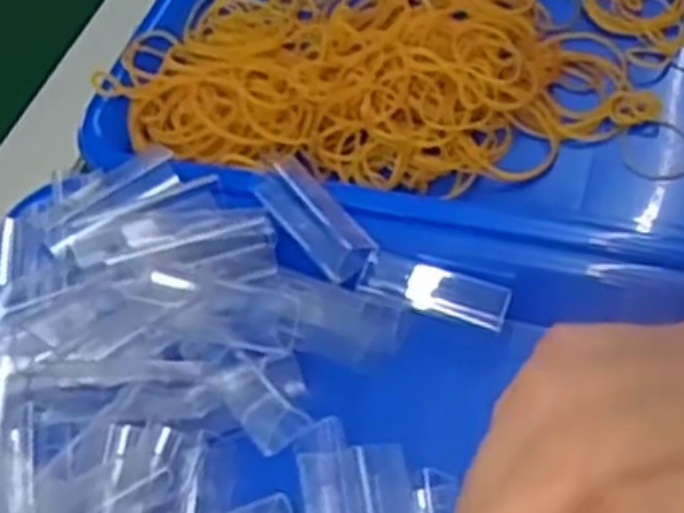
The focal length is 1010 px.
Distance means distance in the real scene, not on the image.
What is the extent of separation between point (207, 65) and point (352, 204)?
0.107 m

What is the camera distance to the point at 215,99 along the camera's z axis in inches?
16.68

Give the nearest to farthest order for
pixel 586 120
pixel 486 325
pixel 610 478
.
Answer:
pixel 610 478
pixel 486 325
pixel 586 120

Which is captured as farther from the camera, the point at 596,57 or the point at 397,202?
the point at 596,57

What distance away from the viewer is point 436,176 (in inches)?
15.97

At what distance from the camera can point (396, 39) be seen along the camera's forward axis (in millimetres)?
422

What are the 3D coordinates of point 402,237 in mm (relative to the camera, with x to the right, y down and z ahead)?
(22, -7, 369)

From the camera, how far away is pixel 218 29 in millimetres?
467

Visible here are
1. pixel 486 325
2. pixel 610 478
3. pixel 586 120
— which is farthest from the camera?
pixel 586 120

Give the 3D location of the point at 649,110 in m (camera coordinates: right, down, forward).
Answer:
(0.129, -0.061, 0.410)

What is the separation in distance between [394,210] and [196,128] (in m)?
0.097

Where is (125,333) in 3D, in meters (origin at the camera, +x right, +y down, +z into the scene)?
(-0.073, 0.025, 0.361)

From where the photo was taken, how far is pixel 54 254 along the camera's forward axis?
0.379m

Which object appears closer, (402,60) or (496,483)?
(496,483)

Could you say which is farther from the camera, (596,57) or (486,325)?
(596,57)

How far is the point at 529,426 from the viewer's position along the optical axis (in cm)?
20.1

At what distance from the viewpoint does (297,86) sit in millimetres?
419

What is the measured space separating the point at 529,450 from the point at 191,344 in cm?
18.6

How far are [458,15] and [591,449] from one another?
0.955 feet

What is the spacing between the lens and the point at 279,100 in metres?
0.423

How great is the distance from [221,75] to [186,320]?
12.0 centimetres

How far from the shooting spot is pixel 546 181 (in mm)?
403

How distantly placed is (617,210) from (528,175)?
0.128 feet
